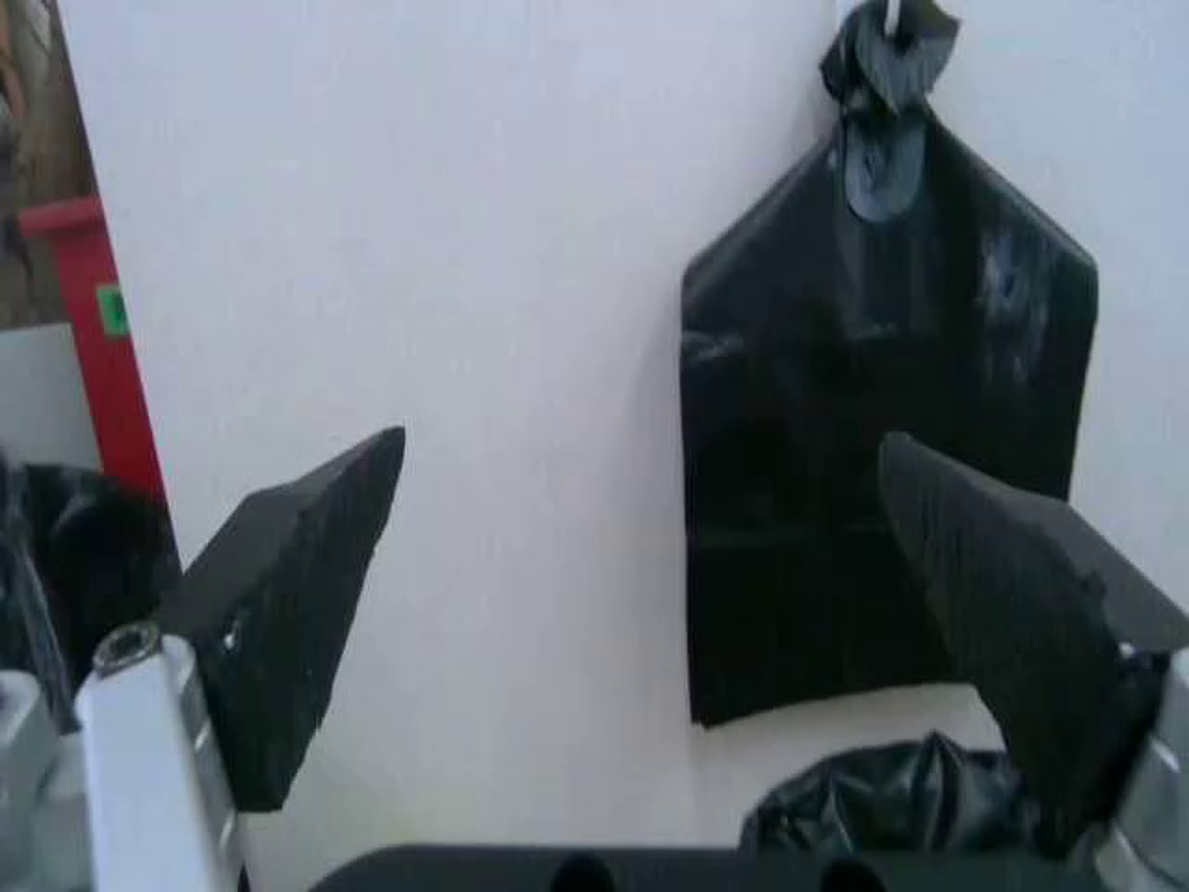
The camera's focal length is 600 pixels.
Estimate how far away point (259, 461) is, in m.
0.504
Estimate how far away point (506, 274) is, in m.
0.476
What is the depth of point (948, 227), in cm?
44.3
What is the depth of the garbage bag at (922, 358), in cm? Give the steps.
Real size ≈ 31.0 cm
Endpoints: (680, 365), (1089, 354)
Apparent size = √((1089 − 680)² + (365 − 354)²) = 409 px
Depth = focal length × real size / apparent size = 600 × 31.0 / 409 = 45.5 cm
